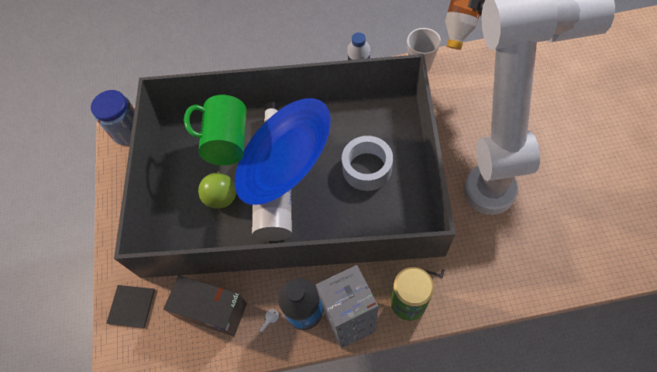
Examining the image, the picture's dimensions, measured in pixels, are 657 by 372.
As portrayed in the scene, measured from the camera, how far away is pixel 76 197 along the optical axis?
179.7 centimetres

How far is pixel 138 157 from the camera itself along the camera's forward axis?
1029mm

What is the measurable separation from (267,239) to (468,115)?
0.52 meters

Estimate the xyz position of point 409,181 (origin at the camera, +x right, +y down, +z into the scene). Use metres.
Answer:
(0.168, -0.009, 1.066)

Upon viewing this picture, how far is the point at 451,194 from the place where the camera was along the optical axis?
105.1 cm

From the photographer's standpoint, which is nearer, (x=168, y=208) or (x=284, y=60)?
(x=168, y=208)

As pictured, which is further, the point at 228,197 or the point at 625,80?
the point at 625,80

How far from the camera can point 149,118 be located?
1108mm

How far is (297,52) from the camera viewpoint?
79.68 inches

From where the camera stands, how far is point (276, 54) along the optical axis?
79.74 inches

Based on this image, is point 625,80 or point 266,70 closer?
point 266,70

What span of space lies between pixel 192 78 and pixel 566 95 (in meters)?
0.82

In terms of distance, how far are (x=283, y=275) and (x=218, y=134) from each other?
0.30 meters

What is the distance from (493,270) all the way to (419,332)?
0.611 feet

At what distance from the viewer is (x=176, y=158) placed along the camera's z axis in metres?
1.13

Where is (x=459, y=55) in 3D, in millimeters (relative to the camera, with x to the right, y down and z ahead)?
(309, -307, 1207)

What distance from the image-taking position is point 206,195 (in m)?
1.01
